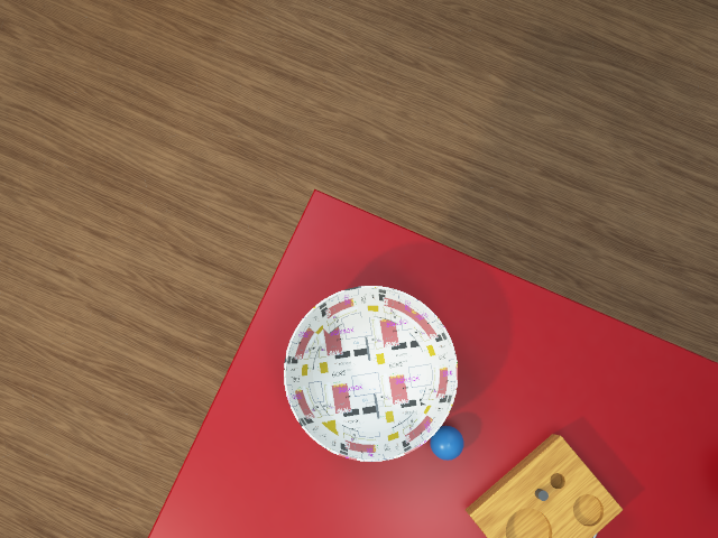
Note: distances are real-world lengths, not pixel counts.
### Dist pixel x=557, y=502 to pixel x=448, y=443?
Around 12.6 centimeters

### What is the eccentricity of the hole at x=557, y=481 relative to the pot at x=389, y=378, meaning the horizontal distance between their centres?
Around 22.2 centimeters

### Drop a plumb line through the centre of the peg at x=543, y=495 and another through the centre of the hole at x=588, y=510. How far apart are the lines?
Around 5.2 centimeters

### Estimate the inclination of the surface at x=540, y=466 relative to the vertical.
Around 90°

